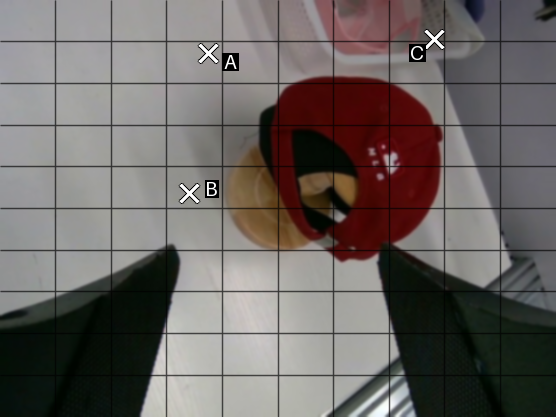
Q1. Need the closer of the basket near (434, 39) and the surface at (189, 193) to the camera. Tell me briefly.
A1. That's the surface at (189, 193).

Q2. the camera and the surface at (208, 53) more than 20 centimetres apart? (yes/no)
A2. yes

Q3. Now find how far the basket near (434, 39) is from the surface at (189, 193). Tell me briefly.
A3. About 54.6 centimetres.

